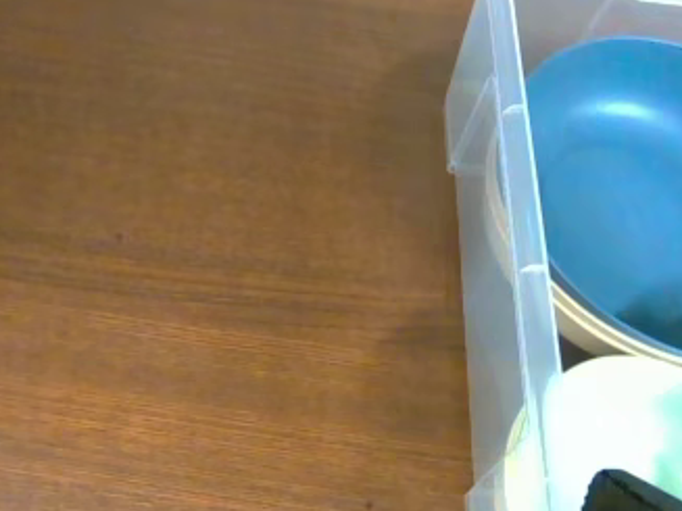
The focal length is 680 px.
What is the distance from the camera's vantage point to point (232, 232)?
0.414 metres

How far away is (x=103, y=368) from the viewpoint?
1.180ft

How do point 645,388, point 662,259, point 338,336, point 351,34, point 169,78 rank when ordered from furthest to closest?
point 351,34 → point 169,78 → point 662,259 → point 338,336 → point 645,388

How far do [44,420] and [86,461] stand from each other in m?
0.033

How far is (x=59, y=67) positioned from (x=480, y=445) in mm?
365

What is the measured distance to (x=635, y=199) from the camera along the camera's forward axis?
443 millimetres

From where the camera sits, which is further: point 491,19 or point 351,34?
point 351,34

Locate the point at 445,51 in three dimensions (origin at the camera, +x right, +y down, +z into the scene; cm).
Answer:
(7.5, -15.1, 51.8)

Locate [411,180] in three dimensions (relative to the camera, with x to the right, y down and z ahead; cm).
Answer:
(4.5, -4.9, 45.5)

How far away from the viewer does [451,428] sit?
37.8cm

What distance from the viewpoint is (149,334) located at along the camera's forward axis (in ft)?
1.225

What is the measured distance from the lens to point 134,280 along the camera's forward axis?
38.7cm

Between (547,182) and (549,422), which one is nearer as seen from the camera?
(549,422)

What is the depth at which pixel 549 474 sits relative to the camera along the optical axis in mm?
226

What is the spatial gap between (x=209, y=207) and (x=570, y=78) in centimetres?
23.2

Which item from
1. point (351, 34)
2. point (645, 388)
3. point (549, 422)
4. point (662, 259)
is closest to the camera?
point (549, 422)

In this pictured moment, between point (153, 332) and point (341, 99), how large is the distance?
213mm

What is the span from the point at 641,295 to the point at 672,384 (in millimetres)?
86

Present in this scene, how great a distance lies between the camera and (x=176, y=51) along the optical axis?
1.564 feet

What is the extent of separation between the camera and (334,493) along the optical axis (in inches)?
13.79

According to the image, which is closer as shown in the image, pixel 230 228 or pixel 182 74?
pixel 230 228

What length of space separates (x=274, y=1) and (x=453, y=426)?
33.7cm

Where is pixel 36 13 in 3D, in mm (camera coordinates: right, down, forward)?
(-222, -177, 474)
